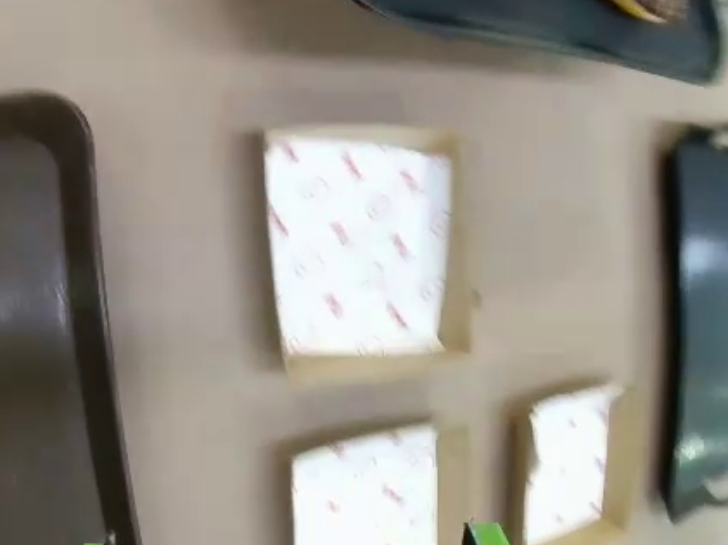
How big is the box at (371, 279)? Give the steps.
Real span ≈ 16.6 cm
Endpoints: (357, 127), (381, 380)
Apparent span = √((381 − 357)² + (380 − 127)²) = 254 px
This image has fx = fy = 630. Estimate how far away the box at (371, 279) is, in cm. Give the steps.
Depth = focal length × real span / apparent span = 630 × 16.6 / 254 = 41.2 cm
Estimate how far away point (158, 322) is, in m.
0.353
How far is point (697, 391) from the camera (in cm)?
55.6
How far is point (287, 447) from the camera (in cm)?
39.6
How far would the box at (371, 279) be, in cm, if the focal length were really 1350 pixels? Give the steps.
Depth = focal length × real span / apparent span = 1350 × 16.6 / 254 = 88.2 cm
